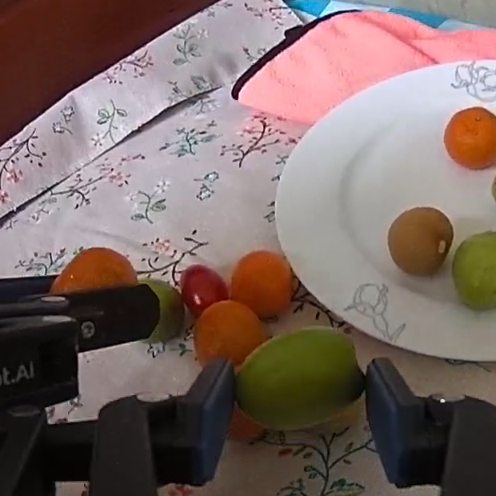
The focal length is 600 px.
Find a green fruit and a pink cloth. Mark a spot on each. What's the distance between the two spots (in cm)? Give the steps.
Green fruit: at (302, 377), depth: about 13.3 cm
Pink cloth: at (351, 52), depth: about 38.3 cm
Gap across the image: about 15.6 cm
Depth gap = 38.3 - 13.3 = 25.0 cm
Distance = sqrt(gap across the image^2 + depth gap^2) = sqrt(15.6^2 + 25.0^2) = 29.5 cm
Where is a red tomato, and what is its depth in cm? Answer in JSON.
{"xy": [205, 286], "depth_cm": 27.0}
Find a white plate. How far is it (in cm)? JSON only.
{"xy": [374, 160], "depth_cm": 31.8}
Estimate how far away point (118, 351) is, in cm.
27.4
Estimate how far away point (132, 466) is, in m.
0.072
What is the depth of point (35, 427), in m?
0.080
